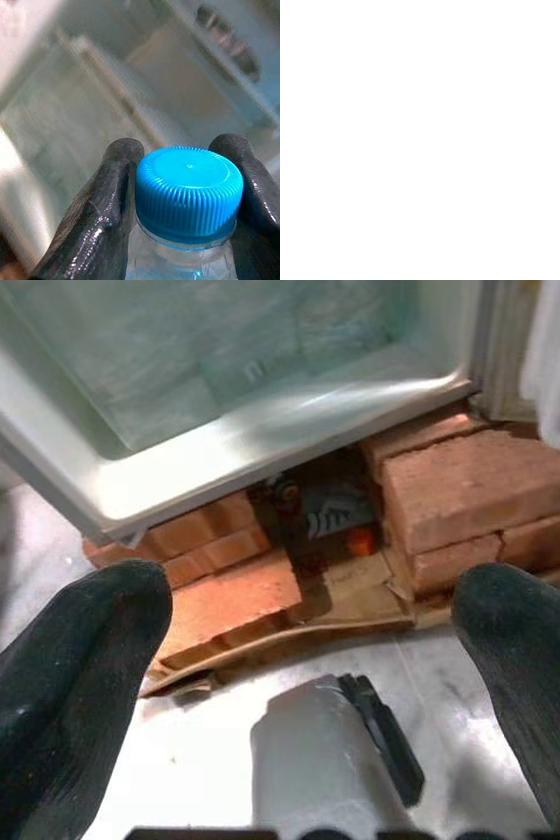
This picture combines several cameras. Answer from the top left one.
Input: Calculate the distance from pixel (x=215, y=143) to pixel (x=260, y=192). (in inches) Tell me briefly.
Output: About 1.3 in.
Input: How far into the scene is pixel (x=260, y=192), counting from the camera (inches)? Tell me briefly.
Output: Estimated at 2.4 in.
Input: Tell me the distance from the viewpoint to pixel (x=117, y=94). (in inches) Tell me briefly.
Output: 15.6 in, roughly.
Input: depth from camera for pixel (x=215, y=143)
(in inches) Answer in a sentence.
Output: I'd say 3.7 in.
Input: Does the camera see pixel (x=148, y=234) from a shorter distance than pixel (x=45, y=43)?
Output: Yes.
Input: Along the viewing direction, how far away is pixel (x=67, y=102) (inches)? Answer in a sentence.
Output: I'd say 16.9 in.
